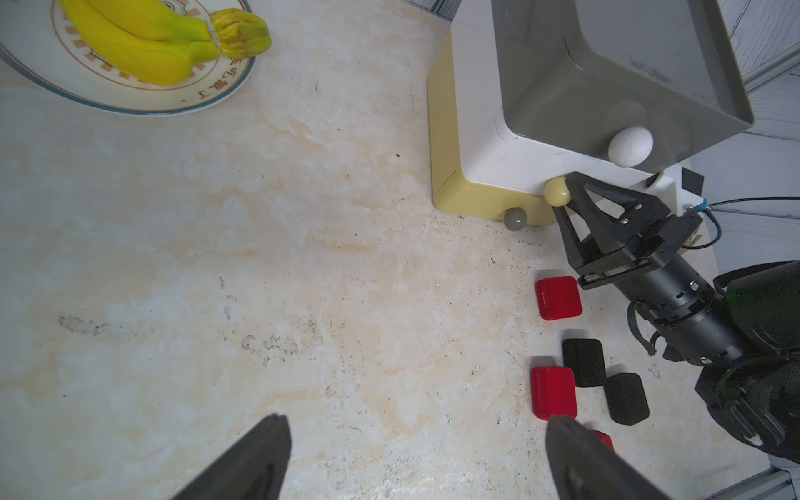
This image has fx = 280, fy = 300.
lateral correction for the drawer at column 605, row 64 - right: 5 in
the white knob at column 631, row 146 L/R of the gripper - right
tool tip to the grey knob at column 515, row 218 - 12 in
